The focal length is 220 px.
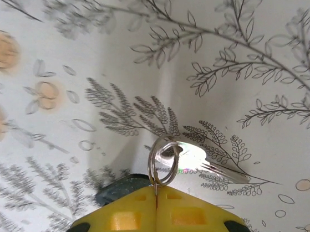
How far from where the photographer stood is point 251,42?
0.288ft

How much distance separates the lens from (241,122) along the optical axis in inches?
4.03

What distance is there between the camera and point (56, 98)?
0.099 metres

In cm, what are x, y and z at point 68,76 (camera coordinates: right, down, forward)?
(-3.8, -1.7, 9.5)

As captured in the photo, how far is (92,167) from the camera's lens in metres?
0.115

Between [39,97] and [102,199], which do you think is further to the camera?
[102,199]

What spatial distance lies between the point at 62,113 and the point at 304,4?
111mm

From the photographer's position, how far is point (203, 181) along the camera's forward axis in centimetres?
11.7

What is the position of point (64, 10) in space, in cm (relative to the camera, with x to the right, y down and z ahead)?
(-3.6, -4.2, 8.4)

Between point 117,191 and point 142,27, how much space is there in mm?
84

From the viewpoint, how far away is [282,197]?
12.1 centimetres

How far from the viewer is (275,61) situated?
91 millimetres

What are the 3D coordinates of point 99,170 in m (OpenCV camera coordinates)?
(-0.030, 0.029, 0.115)

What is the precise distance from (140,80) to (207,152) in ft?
0.161

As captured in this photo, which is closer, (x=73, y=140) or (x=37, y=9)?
(x=37, y=9)

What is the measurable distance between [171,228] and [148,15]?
7.5 cm

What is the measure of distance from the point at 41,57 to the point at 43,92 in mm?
16

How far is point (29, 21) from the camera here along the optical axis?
0.086 meters

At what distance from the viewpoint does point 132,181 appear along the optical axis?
0.115 m
